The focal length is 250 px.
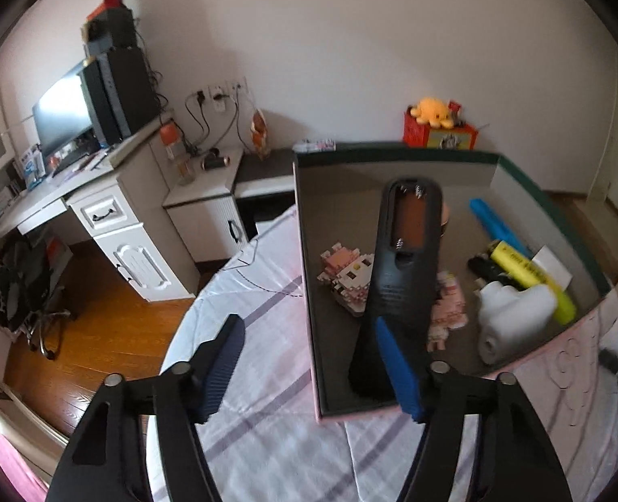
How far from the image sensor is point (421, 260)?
0.451 feet

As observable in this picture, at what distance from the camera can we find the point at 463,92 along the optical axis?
90.9cm

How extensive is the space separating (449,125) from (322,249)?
1.037m

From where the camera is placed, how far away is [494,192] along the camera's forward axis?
10.51 inches

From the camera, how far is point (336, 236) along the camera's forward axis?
0.731 feet

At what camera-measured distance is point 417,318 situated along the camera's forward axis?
0.131 meters

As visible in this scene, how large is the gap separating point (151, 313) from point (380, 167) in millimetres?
1191

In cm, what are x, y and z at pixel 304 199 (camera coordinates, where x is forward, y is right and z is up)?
(26.3, -0.5, 5.5)

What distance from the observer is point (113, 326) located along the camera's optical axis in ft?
3.121

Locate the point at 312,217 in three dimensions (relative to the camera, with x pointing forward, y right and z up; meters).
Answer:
(0.242, 0.004, 0.032)

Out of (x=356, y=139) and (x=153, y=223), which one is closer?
(x=153, y=223)

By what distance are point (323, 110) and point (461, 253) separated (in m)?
1.022

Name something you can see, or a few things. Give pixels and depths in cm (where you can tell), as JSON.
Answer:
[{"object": "pink box", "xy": [310, 295], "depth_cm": 12.9}, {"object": "blue pen", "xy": [496, 226], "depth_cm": 20.5}, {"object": "yellow highlighter", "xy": [532, 279]}, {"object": "white toy", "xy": [512, 315], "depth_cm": 11.0}, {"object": "desk", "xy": [72, 190]}, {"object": "black remote", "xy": [403, 279], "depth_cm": 13.8}]

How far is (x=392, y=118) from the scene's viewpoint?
1037 mm

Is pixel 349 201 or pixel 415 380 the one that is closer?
pixel 415 380

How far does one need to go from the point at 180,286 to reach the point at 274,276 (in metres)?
0.933

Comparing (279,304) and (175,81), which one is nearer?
(279,304)

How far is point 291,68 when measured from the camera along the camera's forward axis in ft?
2.764
